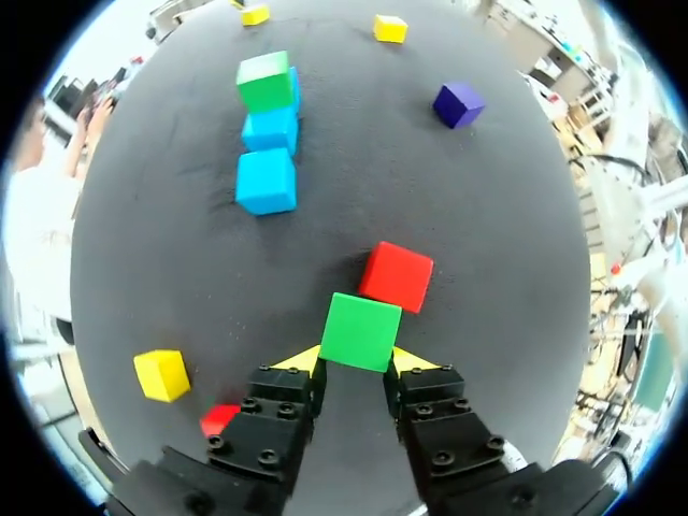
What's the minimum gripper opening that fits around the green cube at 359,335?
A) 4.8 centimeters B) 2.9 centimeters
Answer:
B)
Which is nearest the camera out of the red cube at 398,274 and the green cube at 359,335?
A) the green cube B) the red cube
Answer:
A)
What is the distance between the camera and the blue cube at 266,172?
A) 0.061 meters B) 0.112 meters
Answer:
B)
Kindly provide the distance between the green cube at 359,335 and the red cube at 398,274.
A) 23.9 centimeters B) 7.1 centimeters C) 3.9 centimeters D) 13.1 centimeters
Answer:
C)
